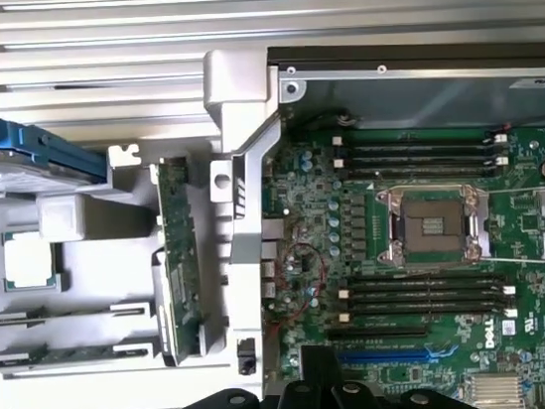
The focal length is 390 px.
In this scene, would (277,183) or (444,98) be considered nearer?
(444,98)

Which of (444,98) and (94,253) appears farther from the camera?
(94,253)

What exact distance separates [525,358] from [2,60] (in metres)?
0.576

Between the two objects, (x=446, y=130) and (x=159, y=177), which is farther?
(x=446, y=130)

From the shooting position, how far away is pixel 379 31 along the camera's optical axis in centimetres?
38.5

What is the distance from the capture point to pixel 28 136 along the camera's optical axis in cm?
24.2

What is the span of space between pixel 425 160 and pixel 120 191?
0.282 meters

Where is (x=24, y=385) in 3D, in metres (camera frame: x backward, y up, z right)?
(-0.382, -0.177, -0.241)

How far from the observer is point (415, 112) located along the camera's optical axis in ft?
1.042

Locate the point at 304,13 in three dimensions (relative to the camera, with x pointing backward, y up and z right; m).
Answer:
(-0.390, 0.190, 0.032)

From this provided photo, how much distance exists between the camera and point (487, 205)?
34.1cm

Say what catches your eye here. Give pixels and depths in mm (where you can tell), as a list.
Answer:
- long dark-green ram stick (181,268): 316 mm
- green motherboard circuit board (527,268)

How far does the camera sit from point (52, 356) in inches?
14.00

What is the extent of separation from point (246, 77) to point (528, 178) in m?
0.293

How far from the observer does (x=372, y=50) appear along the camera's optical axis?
0.214 metres

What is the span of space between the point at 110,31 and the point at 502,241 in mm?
433

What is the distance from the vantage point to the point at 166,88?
1.292 ft

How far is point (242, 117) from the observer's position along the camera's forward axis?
21.8 centimetres
